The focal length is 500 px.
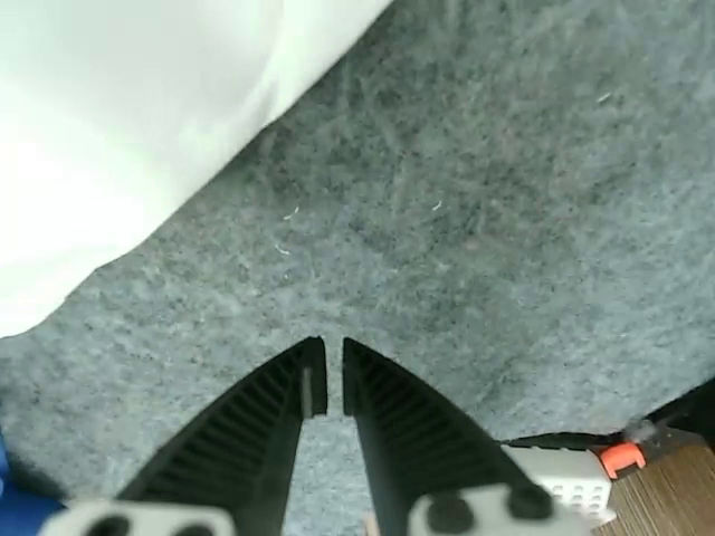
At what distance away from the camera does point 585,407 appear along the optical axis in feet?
0.708

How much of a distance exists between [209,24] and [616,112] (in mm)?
102

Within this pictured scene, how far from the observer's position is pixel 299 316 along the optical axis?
0.161 m

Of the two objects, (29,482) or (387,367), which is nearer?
(387,367)

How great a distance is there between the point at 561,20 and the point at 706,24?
0.123 feet

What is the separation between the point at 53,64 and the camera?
9.4 centimetres

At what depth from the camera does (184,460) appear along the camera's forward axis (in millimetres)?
86

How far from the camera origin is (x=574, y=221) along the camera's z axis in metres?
0.152

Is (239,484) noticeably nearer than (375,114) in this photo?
Yes

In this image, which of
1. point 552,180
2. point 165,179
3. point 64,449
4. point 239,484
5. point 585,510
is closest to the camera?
point 239,484

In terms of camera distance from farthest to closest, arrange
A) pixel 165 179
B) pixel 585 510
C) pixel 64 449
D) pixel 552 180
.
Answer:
1. pixel 585 510
2. pixel 64 449
3. pixel 552 180
4. pixel 165 179

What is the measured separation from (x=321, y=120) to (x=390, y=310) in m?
0.068

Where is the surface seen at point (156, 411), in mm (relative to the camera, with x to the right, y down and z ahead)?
(-70, 50, 179)

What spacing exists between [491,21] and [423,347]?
0.346 ft

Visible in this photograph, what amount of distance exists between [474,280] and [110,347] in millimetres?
117

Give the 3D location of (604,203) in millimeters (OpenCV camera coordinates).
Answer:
(74, -19, 150)

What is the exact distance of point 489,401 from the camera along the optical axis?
0.669ft

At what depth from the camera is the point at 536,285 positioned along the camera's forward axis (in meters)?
0.167

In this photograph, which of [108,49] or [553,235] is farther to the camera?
[553,235]

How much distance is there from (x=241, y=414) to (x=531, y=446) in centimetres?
17.0

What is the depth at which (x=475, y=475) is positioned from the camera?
8.2cm

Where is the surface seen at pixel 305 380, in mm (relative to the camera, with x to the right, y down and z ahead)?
(-11, 25, 114)

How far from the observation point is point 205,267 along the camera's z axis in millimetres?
144
